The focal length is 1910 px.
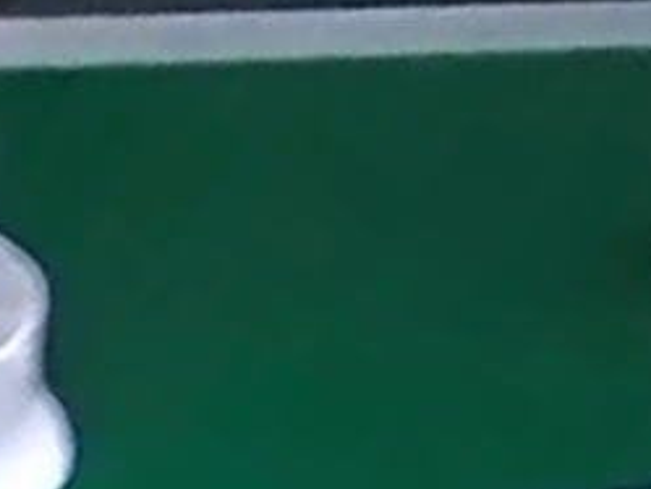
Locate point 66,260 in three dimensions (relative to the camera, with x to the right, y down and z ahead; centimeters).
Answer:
(-14.0, 0.8, 102.4)

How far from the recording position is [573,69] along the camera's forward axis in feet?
3.321

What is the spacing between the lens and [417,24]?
99.0 centimetres

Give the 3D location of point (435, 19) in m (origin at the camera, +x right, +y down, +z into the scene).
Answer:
(0.056, -0.116, 0.990)

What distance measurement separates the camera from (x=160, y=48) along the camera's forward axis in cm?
94.2

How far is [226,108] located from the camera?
0.969 meters

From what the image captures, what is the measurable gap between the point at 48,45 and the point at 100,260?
0.142 m

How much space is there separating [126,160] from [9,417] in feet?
1.337

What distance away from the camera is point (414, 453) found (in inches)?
42.90

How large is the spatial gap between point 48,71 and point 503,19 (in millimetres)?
242

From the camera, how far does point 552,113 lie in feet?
3.319

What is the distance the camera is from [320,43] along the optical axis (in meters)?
0.961

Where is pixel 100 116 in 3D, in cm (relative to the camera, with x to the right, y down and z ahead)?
(-11.4, -6.5, 96.3)

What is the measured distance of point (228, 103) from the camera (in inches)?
38.06

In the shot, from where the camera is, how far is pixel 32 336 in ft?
1.934
